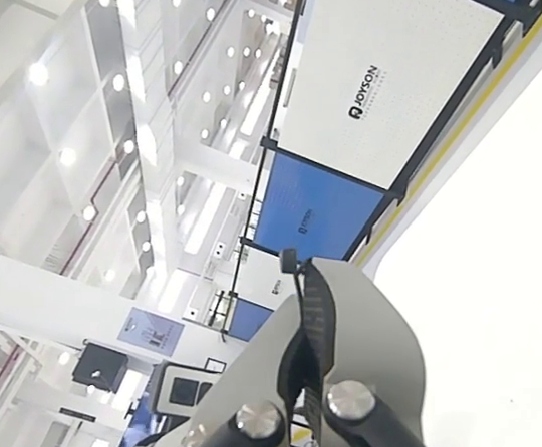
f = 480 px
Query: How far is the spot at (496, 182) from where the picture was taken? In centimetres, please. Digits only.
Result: 40.4
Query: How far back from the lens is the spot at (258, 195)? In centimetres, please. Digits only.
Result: 384.2
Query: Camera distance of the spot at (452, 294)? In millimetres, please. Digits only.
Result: 397
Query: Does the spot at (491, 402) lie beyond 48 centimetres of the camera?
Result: no
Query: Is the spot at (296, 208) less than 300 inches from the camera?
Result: yes
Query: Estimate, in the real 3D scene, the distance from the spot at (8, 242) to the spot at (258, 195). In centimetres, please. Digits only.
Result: 479.3
